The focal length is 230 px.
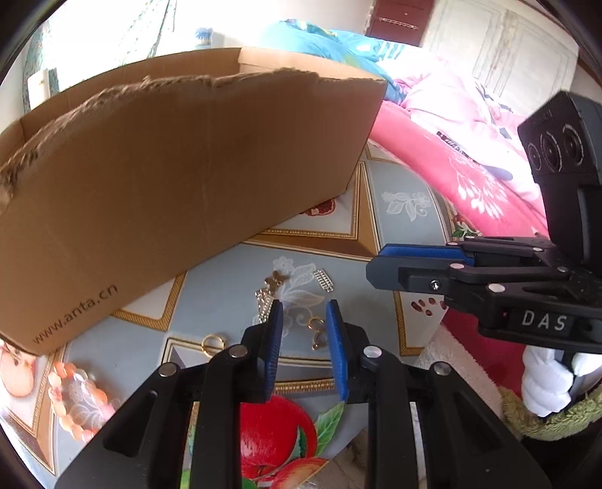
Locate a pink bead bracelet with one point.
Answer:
(75, 395)

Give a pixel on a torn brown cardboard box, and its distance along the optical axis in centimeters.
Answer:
[181,166], 7.3 centimeters

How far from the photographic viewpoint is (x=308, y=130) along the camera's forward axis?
0.343ft

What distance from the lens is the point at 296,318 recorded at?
12.1 centimetres

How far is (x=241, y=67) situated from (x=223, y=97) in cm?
21.4

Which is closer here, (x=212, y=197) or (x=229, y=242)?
(x=212, y=197)

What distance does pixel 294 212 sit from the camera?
6.28 inches

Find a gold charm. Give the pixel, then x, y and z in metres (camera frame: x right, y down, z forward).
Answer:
(275, 279), at (-0.015, 0.015, 0.133)

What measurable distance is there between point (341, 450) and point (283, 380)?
0.049m

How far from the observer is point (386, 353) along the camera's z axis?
2.96 inches

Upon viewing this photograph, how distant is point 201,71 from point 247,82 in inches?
7.70

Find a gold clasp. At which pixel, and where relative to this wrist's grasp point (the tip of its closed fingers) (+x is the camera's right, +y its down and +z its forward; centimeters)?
[317, 333], offset (0.9, 0.8, -1.2)

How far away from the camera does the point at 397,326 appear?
130 millimetres

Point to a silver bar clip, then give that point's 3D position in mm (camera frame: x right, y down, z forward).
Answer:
(324, 280), at (14, 17, 140)

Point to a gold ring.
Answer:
(213,343)

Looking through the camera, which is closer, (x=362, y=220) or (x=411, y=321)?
(x=411, y=321)

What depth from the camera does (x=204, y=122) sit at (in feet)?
0.216

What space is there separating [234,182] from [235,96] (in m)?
0.041

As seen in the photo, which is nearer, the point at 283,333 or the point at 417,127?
the point at 283,333

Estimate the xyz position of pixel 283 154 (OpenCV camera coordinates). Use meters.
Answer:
(-0.009, -0.049, 0.107)

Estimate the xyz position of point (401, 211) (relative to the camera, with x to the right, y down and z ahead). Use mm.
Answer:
(91, -38, 195)

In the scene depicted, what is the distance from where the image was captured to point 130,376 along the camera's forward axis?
0.261ft

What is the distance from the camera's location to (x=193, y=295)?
116mm
